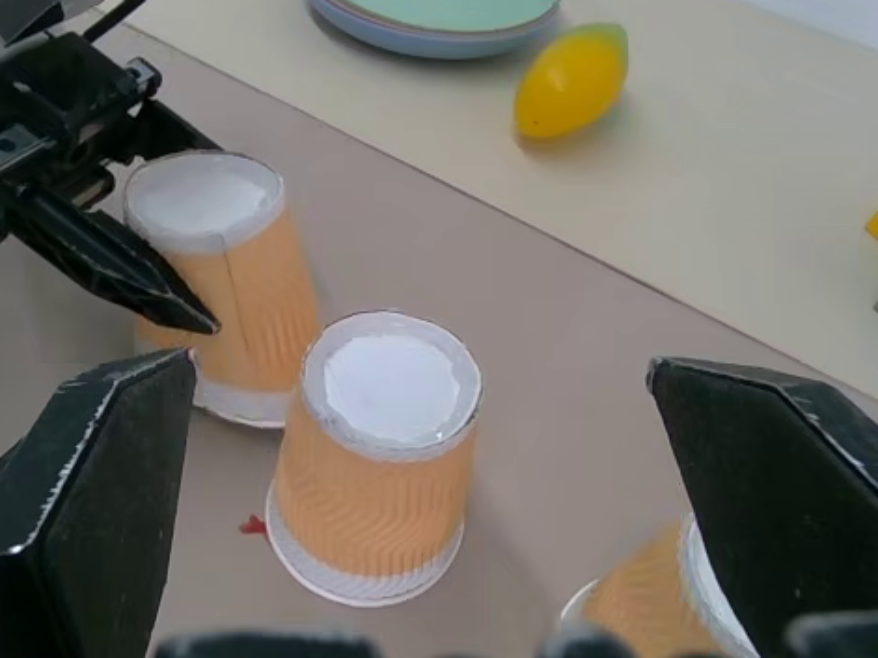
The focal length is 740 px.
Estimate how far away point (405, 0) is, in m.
0.539
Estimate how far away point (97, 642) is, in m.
0.065
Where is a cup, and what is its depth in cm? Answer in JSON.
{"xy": [209, 207], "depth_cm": 24.9}
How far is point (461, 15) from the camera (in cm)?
53.0
